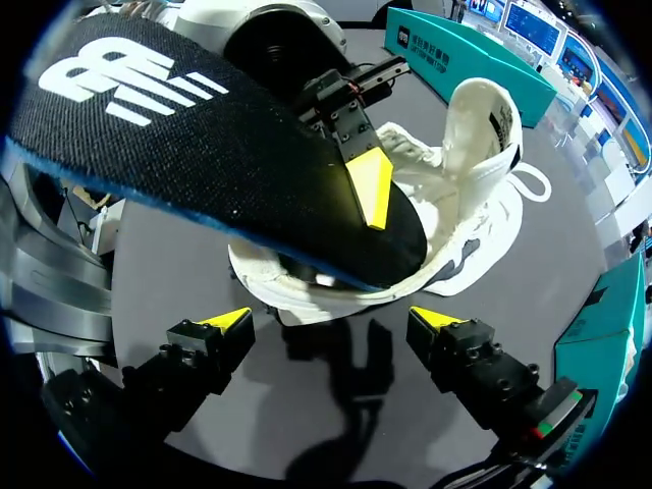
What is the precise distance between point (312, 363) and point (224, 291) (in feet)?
0.363

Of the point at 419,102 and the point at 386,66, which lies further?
the point at 419,102

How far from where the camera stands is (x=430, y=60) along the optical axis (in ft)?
0.950

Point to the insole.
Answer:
[205, 131]

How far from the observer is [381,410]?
0.483ft

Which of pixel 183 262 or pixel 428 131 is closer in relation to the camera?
pixel 183 262

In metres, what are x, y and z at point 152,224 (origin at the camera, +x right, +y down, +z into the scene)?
(-0.253, -0.014, 0.230)

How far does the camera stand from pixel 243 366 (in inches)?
6.56

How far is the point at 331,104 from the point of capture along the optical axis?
0.400 ft

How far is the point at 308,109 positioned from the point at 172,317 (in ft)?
0.814

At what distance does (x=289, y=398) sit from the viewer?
15.4 cm

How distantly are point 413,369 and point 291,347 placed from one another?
115mm

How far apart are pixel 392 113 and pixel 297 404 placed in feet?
1.294

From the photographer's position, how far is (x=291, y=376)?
0.537 feet

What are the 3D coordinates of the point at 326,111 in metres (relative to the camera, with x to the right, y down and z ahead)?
(-0.003, -0.081, 0.127)

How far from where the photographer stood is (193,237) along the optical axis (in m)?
0.220

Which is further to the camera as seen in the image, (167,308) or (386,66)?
(167,308)

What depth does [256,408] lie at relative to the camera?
0.488 ft
